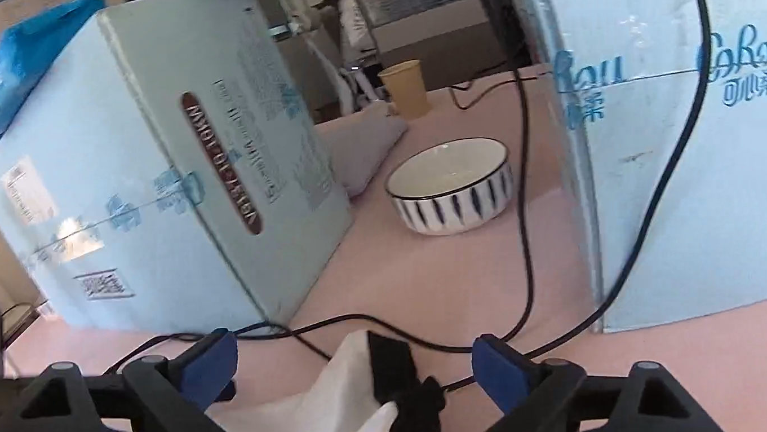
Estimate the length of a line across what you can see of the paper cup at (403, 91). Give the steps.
Physical size ≈ 6.1 cm
Endpoints: (389, 95), (425, 86)
Size in the image = sqrt((425 - 389)^2 + (95 - 86)^2) = 37 px
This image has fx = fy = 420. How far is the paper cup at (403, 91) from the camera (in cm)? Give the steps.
Distance = focal length * physical size / size in the image = 420 * 6.1 / 37 = 69.2 cm
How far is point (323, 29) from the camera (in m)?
2.90
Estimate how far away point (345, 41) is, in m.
2.54
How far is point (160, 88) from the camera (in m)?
0.24
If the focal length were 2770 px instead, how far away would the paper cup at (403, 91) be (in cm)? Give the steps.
Distance = focal length * physical size / size in the image = 2770 * 6.1 / 37 = 456.7 cm
